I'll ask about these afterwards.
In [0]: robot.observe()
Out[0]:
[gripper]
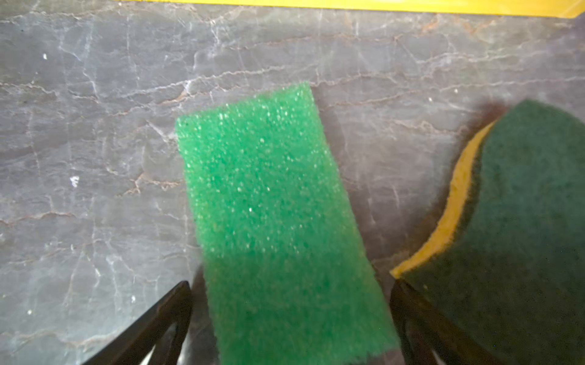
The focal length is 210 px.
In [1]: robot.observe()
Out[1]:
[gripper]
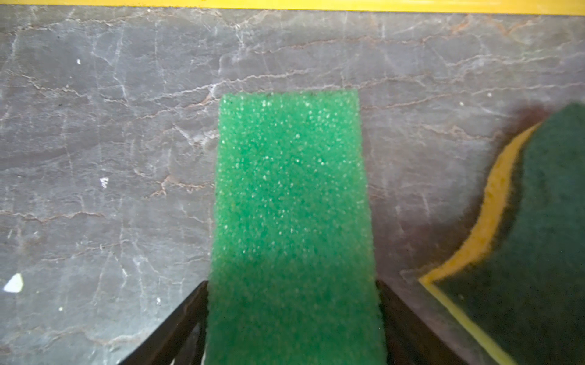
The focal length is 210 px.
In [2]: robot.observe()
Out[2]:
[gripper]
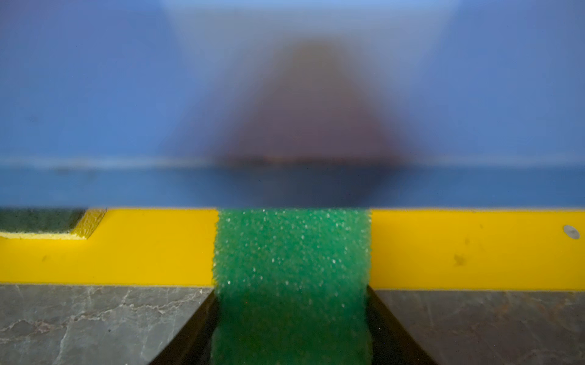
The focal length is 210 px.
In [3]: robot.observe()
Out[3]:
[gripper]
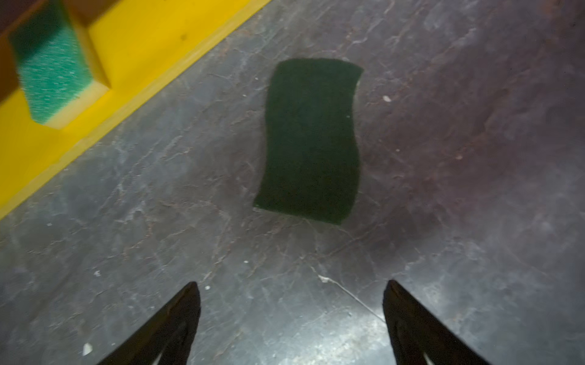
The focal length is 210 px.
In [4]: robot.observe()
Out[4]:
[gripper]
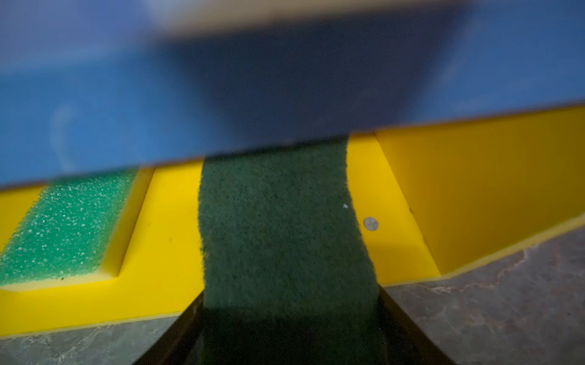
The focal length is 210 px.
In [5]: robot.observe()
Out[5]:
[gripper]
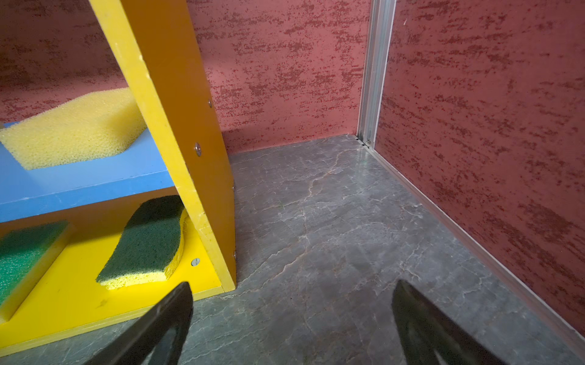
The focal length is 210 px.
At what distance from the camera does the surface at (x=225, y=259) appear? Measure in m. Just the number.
0.196
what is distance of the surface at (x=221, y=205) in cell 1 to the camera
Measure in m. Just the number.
0.105
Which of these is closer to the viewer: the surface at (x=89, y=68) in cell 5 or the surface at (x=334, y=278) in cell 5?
surface at (x=334, y=278) in cell 5
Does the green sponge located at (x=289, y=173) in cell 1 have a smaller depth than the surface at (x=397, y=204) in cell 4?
Yes.
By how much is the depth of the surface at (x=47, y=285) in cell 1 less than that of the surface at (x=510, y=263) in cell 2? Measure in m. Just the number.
0.038
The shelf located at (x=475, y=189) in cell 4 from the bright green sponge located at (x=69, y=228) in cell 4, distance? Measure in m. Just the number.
0.238
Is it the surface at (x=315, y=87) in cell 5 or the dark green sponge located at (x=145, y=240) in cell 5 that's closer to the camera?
dark green sponge located at (x=145, y=240) in cell 5
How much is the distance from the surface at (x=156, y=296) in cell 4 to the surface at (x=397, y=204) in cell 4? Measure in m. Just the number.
0.172
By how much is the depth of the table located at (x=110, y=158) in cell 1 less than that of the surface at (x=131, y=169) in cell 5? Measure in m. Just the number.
0.022
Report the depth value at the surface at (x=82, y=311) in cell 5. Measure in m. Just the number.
0.202
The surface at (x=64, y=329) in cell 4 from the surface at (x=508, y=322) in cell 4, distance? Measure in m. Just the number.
0.268
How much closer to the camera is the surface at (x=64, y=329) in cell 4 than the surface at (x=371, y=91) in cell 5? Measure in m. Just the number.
0.318
